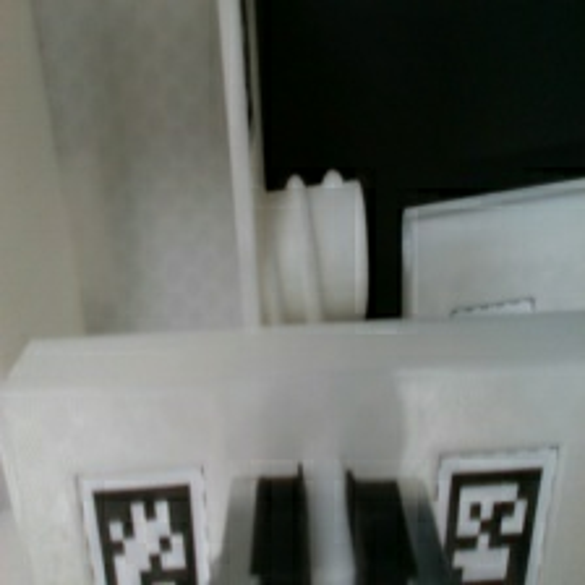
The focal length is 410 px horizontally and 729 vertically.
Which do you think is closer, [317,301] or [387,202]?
[317,301]

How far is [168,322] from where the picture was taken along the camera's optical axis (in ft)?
0.46

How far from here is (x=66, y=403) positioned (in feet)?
0.23

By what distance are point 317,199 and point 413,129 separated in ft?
0.15

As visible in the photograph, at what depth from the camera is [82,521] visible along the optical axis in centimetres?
7.5

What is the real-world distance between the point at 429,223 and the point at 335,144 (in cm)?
3.3

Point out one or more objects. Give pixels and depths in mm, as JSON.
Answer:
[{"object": "ribbed peg", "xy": [327, 241], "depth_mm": 97}]

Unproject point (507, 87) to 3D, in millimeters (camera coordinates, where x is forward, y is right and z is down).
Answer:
(127, 65, -35)

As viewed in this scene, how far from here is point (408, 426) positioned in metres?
0.07

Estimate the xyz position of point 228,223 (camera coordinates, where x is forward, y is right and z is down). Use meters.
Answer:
(0.133, -0.022, -0.012)

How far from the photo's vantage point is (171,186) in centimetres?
12.9

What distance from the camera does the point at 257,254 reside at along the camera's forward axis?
3.56 inches

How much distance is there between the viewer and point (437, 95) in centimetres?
12.7

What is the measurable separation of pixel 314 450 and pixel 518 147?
0.321 ft

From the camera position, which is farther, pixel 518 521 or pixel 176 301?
pixel 176 301

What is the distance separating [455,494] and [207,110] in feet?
0.30

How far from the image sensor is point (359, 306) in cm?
10.0
